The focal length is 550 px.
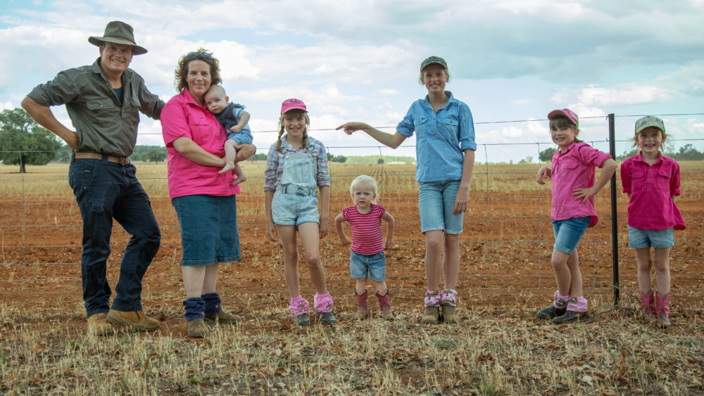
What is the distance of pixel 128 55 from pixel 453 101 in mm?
2865

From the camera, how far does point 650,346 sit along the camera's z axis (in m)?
4.13

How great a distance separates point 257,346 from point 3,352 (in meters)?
1.97

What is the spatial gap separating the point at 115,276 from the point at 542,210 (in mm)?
11026

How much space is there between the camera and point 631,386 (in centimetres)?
346

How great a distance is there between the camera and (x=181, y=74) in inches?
191

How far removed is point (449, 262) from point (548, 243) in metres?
5.66

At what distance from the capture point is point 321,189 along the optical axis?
5.02 metres

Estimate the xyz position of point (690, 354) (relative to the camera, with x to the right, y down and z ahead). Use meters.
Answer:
(2.45, 1.13, 4.00)

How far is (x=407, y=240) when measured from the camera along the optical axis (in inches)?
409

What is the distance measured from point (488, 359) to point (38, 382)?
9.96ft

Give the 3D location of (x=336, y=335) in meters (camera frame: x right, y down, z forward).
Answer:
(-0.13, 1.13, 4.55)

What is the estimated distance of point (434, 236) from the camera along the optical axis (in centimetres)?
483

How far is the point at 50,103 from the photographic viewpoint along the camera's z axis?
448 cm

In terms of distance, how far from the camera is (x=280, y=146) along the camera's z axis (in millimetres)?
4926

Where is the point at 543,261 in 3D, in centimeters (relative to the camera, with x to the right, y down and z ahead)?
(298, 98, 859)

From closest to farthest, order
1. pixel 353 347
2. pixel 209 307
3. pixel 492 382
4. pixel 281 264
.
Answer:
pixel 492 382, pixel 353 347, pixel 209 307, pixel 281 264

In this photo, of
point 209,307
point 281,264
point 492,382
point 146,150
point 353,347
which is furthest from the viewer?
point 146,150

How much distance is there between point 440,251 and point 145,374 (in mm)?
2573

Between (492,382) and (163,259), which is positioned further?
(163,259)

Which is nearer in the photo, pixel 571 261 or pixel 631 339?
pixel 631 339

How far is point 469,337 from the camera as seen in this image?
4.25m

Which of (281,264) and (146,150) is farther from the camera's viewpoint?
(146,150)
